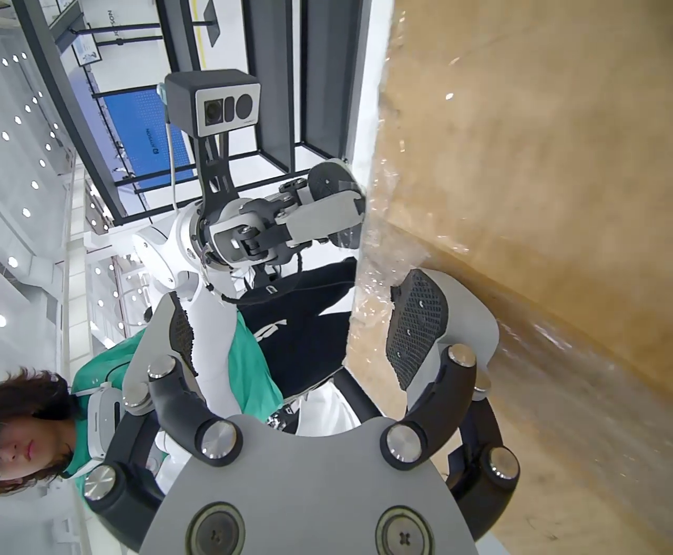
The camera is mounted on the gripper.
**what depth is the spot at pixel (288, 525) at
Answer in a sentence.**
That's 1.8 in.

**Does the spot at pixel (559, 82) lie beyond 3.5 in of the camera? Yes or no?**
No.

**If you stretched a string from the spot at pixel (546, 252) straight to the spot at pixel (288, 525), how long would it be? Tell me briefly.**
Close to 3.3 in.

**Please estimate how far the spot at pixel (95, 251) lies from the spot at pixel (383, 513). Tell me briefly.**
206.1 in

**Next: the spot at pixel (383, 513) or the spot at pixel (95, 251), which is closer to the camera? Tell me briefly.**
The spot at pixel (383, 513), I think.

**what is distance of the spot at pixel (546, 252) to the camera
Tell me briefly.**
Approximately 2.4 in.

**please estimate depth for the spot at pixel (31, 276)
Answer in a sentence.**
I'd estimate 131.0 in.

